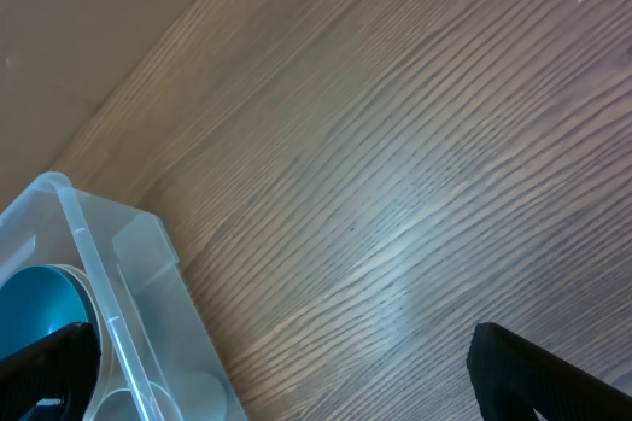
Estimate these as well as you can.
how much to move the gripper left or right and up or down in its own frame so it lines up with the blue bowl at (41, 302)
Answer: Move 10.4 inches to the left and 8.2 inches down.
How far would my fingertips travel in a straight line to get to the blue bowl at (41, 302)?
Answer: 17.1 inches in a straight line.
